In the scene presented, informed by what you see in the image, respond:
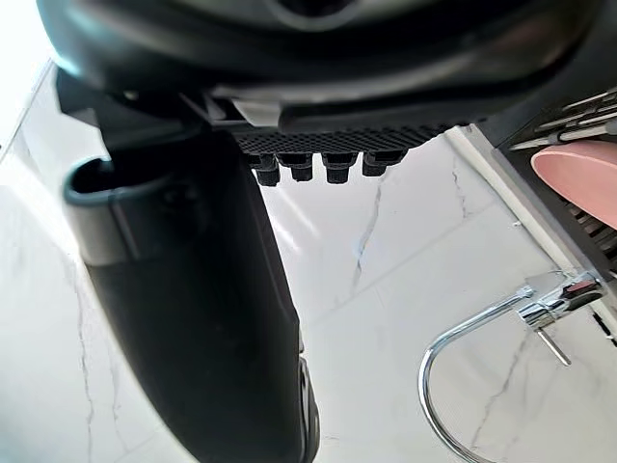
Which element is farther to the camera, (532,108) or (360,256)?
(360,256)

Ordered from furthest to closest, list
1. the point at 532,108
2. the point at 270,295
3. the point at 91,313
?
the point at 91,313, the point at 532,108, the point at 270,295

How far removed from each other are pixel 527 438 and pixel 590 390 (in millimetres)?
141

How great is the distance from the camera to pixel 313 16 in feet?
0.137

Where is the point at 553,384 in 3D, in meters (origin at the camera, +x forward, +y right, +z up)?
(0.504, 0.416, -0.256)

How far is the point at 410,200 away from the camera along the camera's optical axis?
0.520m

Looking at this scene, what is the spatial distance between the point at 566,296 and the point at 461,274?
14.8cm

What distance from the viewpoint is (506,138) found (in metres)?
0.328

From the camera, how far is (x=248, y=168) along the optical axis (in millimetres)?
65

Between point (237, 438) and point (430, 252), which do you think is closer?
point (237, 438)

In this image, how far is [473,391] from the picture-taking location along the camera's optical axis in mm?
545

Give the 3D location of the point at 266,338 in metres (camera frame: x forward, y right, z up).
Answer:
(0.062, -0.010, -0.021)

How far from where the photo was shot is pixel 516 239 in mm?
485

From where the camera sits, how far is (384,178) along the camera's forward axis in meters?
0.525

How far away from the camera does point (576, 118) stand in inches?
10.33

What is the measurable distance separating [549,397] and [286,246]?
54.4 cm

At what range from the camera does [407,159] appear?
0.509m

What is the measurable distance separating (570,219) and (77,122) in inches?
38.20

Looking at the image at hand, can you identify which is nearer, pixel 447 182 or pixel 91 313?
pixel 447 182

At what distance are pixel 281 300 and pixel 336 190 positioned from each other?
1.634ft

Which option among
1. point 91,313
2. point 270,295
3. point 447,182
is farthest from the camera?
point 91,313

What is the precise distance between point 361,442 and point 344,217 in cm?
48.2

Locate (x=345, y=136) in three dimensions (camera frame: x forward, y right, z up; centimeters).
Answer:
(7.5, 0.8, 2.6)
